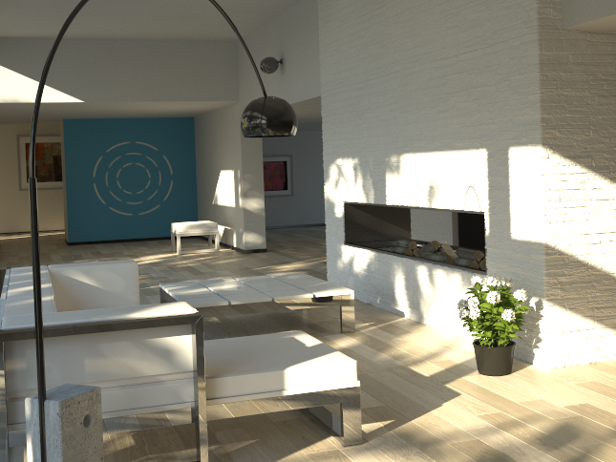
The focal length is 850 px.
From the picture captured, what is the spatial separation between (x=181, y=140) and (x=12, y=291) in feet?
37.1

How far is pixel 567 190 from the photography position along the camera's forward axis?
4877 millimetres

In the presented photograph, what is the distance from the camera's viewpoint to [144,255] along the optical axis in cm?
1257

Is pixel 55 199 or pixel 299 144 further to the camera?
pixel 55 199

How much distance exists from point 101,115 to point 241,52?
3.52m

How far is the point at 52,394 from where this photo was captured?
9.46 ft

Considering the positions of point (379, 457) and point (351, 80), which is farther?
point (351, 80)

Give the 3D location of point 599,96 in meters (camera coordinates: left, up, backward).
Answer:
(-1.71, 0.79, -4.90)

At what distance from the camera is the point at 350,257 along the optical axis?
7.76m

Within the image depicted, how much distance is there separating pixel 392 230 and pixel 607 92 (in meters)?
3.38

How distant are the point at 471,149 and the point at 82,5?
3.21 meters

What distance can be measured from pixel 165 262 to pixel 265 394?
8.16 meters

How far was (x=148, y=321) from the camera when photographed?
3.30 meters

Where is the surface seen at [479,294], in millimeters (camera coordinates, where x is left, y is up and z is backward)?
(-985, -362, -4857)

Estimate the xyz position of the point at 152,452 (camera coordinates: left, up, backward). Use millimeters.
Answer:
(671, -956, -3717)

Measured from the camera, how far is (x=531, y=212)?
4.93 m

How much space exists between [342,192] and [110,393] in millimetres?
4756

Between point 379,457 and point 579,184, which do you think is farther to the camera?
point 579,184

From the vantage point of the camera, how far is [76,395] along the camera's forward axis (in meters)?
2.86

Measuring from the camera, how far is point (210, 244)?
1312 centimetres

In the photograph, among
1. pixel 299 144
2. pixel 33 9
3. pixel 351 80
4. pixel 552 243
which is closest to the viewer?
pixel 552 243

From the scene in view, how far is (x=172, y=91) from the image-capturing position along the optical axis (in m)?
11.8

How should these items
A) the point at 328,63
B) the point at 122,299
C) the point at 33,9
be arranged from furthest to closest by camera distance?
the point at 33,9 > the point at 328,63 > the point at 122,299
